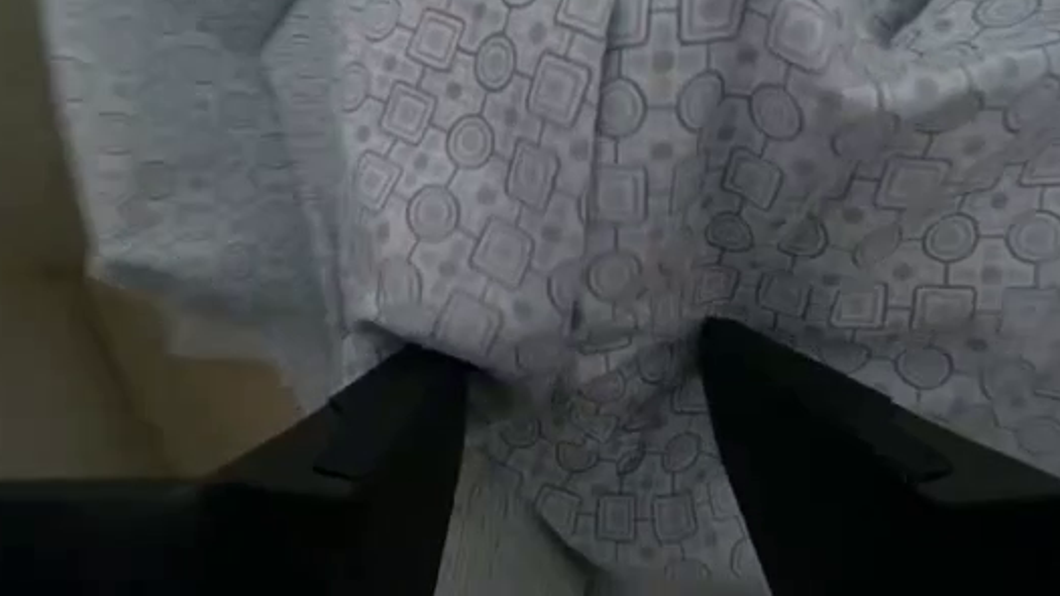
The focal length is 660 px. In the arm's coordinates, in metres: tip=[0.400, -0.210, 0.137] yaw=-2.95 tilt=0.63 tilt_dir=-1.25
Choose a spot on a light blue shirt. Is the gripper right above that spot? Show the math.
Light blue shirt: at (580, 344)
Going straight down, the gripper lands at: (587, 349)
Offset right in the image ≈ -0.001 m
Offset up in the image ≈ -0.001 m
Image right, in the arm's axes = (cos(yaw), sin(yaw)) = (cos(-2.95), sin(-2.95)) = (-0.982, -0.190)
Image up, in the arm's axes = (-sin(yaw), cos(yaw)) = (0.190, -0.982)
Move = offset right × image right + offset up × image up = -0.001 × (-0.982, -0.190) + (-0.001) × (0.190, -0.982) = (0.001, 0.001) m
Target = tip + move = (0.400, -0.210) + (0.001, 0.001) = (0.401, -0.209) m
Length of the move = √(0.001² + 0.001²) = 0.001 m
Lined up (within 0.02 m)? 0.001 < 0.02, so yes
